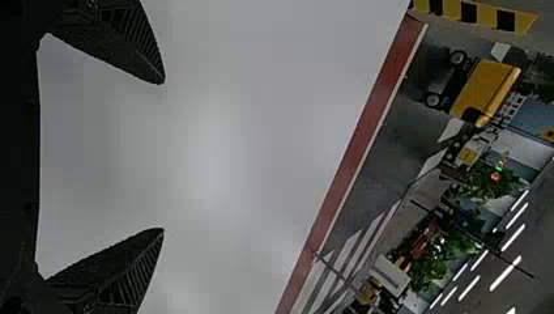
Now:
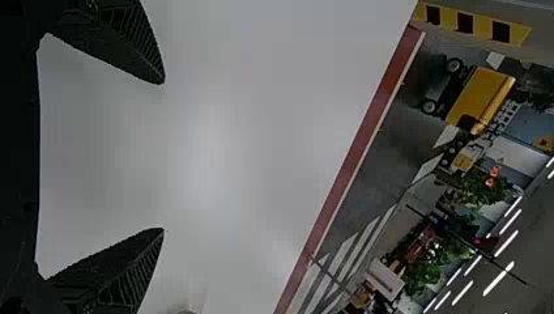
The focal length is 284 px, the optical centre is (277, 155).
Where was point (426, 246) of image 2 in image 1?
[431, 242]
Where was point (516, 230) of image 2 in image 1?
[523, 224]
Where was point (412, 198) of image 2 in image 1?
[416, 193]
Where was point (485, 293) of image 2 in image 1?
[492, 288]
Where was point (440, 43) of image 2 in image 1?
[443, 35]
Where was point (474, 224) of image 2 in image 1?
[480, 218]
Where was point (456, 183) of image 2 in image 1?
[461, 178]
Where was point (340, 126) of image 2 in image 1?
[340, 115]
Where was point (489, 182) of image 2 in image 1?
[494, 176]
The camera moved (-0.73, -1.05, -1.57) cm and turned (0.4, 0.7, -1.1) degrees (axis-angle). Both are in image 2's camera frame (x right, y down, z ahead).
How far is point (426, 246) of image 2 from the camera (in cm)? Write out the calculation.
Same point in image 1: (431, 242)
Lens distortion: small
Without the rotation = (431, 242) rotated by (-0.4, -0.7, 1.1) degrees = (425, 246)
Parallax in x = 425 - 426 = -1 px, too small to triangulate
Depth by eye ~ 834.5 cm
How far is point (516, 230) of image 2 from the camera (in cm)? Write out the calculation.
Same point in image 1: (523, 224)
Lens distortion: small
Without the rotation = (523, 224) rotated by (-0.4, -0.7, 1.1) degrees = (516, 230)
Parallax in x = 516 - 516 = 0 px, too small to triangulate
Depth by eye ~ 727.7 cm
